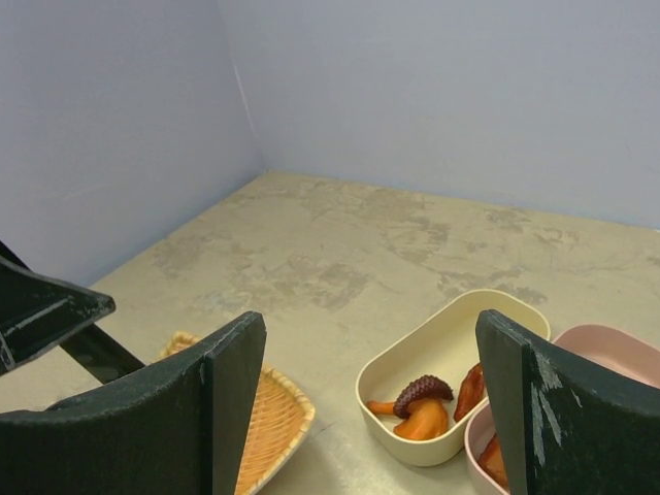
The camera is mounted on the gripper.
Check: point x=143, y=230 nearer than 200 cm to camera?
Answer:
Yes
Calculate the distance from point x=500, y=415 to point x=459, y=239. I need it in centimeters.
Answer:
I get 50 cm.
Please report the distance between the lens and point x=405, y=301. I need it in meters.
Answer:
Point x=405, y=301 sits about 0.53 m away.
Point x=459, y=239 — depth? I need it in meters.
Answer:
That's 0.60 m.
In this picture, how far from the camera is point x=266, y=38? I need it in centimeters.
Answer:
Maybe 77 cm.
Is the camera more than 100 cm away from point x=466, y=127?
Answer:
No
